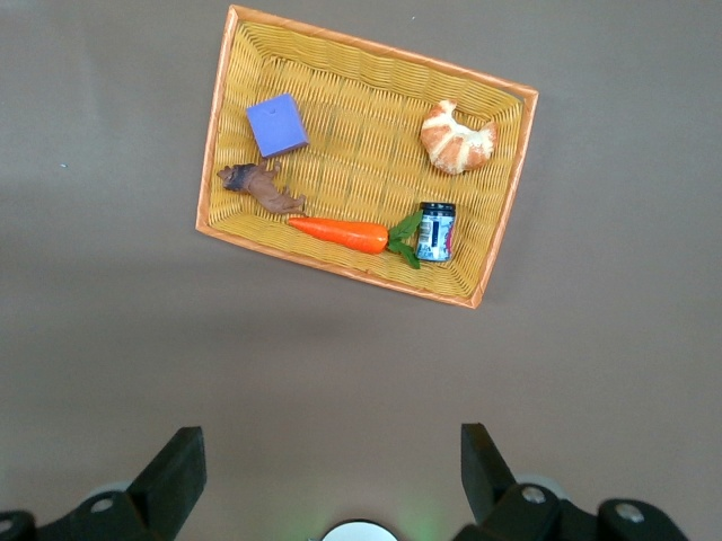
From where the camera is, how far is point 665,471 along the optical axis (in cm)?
67.2

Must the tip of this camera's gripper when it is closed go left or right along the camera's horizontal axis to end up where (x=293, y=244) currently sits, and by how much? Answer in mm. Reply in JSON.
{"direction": "left", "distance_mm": 84}

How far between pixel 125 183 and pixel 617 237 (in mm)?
711

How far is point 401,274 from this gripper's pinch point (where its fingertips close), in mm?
444

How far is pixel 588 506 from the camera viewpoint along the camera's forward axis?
68.9 cm

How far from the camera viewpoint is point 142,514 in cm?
10.9

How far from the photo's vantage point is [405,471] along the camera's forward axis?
680mm

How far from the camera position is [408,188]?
2.023ft

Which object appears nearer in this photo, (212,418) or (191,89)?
(191,89)

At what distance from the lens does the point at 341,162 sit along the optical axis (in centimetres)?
61.4

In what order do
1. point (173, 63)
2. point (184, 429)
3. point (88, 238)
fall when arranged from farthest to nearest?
point (88, 238) > point (173, 63) > point (184, 429)

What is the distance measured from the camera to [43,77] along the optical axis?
60.9 centimetres

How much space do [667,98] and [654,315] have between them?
0.989 feet

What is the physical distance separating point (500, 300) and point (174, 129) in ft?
1.735

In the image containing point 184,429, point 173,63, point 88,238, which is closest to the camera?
point 184,429

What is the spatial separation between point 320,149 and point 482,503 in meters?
0.552

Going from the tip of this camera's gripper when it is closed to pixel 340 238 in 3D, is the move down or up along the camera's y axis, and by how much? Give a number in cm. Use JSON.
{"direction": "up", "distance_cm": 10.7}

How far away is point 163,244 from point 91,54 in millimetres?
278

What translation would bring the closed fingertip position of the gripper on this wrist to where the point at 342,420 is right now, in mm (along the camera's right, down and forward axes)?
(-22, 168, 505)

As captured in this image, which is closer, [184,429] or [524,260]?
[184,429]

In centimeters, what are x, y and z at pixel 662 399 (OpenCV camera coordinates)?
(45.2, 19.3, 65.3)

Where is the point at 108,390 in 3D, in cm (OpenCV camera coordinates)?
(-39.8, 18.5, 67.6)

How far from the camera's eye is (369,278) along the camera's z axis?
0.582 metres

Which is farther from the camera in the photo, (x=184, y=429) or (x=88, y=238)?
(x=88, y=238)

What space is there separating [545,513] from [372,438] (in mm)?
611

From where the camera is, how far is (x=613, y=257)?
0.621m

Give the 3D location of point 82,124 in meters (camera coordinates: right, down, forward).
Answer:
(-0.402, -0.212, 0.619)
